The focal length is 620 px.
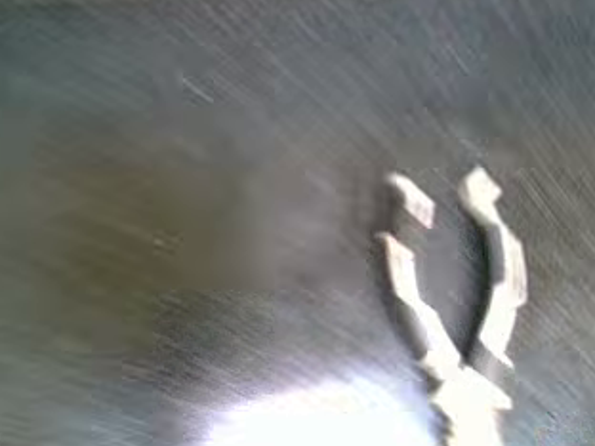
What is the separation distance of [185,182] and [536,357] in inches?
6.80

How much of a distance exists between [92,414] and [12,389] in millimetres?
33

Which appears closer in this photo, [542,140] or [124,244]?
[124,244]

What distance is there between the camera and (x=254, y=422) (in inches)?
9.90

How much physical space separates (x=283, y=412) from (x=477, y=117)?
0.515 feet

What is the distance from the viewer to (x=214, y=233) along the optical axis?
259 mm

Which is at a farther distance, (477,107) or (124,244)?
(477,107)

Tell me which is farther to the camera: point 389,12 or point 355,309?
point 389,12

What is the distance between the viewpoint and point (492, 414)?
0.887ft

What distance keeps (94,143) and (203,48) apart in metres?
0.062

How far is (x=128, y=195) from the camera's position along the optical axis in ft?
0.837

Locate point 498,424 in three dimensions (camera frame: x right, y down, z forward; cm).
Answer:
(8.8, 8.9, 27.0)

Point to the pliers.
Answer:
(473, 412)

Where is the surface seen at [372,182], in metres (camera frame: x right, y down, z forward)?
(0.032, -0.017, 0.274)

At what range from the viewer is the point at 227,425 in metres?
0.249

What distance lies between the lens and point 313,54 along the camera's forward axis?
0.277 metres

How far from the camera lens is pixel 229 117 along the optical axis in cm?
26.7

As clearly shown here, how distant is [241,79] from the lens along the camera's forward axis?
27.0 centimetres
